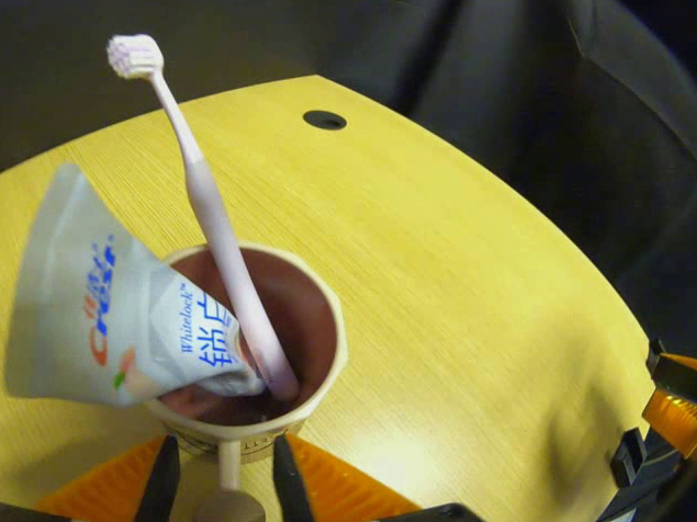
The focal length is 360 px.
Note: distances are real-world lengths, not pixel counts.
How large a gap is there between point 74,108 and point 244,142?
19.9cm

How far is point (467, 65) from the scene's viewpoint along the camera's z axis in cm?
52.5

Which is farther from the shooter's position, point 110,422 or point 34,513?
point 110,422

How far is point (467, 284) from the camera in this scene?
322 mm

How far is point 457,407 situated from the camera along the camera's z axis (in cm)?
24.0

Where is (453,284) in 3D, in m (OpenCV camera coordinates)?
(0.099, 0.022, 0.314)

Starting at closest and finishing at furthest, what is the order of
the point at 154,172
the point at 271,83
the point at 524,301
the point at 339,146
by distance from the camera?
1. the point at 154,172
2. the point at 524,301
3. the point at 339,146
4. the point at 271,83

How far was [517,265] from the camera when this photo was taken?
370mm

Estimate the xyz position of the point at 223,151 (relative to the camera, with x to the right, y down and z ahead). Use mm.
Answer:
(-121, -131, 332)

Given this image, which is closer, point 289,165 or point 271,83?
point 289,165

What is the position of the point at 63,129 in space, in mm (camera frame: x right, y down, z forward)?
(-296, -181, 270)

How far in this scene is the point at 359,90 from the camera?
0.599 metres

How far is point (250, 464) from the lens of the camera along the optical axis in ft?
0.563

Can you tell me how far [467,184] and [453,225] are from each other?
0.106 metres

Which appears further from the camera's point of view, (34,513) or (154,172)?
(154,172)

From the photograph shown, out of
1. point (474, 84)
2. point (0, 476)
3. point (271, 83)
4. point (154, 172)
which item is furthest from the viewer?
point (474, 84)

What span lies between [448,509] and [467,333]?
0.750ft

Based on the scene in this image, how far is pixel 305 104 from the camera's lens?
0.447 meters

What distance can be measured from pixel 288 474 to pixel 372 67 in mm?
675

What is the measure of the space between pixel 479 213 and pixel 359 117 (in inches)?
8.53

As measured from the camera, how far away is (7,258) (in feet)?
0.601

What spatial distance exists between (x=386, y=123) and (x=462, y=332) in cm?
34.7

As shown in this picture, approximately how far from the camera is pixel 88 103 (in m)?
0.272
